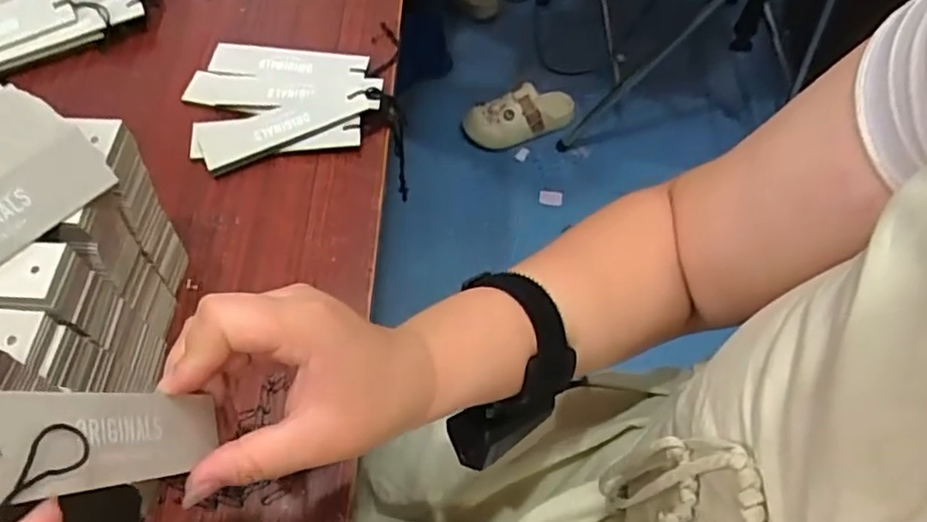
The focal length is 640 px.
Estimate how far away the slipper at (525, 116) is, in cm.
138.3
